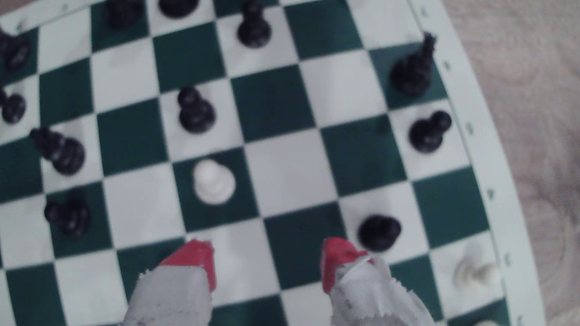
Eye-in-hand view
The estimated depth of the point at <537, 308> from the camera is 20.8 cm.
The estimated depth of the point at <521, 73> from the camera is 24.4 cm.
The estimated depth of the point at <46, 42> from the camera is 24.0 cm.
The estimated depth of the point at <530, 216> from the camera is 22.2 cm.
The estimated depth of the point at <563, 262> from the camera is 21.6 cm.
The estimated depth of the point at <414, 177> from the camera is 22.5 cm.
